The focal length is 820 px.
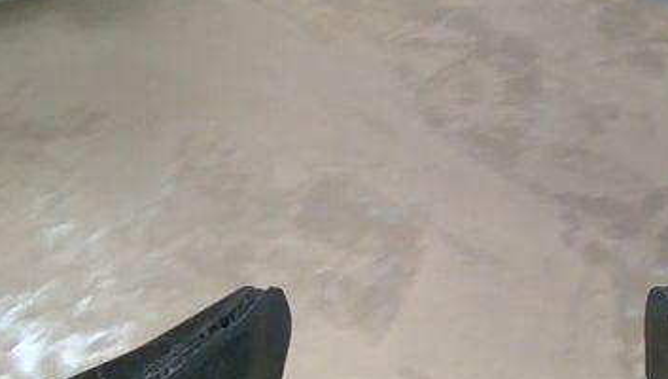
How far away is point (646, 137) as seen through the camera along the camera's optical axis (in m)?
0.521

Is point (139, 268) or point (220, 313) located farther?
point (139, 268)

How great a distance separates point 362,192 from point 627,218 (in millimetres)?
170

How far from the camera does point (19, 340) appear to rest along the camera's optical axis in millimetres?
423

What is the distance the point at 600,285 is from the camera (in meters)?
0.475

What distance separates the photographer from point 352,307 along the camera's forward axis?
0.450m

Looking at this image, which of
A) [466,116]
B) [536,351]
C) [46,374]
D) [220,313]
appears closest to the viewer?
[220,313]

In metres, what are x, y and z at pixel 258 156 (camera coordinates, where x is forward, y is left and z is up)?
(0.475, 0.040, 0.019)

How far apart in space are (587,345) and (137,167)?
0.270 metres

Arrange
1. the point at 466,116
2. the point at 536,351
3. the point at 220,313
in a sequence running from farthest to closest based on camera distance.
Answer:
the point at 466,116 > the point at 536,351 > the point at 220,313

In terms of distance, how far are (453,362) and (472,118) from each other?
0.502ft

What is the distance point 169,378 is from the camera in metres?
0.102

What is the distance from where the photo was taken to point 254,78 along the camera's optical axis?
1.620ft

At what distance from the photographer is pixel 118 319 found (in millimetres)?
432

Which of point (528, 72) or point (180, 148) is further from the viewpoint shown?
point (528, 72)

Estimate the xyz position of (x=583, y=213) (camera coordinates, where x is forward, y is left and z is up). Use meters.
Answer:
(0.492, -0.156, -0.015)

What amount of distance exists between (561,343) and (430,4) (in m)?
0.234

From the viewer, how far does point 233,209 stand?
1.515 ft

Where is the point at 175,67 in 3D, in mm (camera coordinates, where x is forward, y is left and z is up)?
(488, 87, 70)

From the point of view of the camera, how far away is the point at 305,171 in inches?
18.73

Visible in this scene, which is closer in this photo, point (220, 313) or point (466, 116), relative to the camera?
point (220, 313)

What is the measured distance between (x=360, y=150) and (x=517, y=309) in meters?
0.130

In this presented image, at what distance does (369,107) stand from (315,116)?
0.111ft
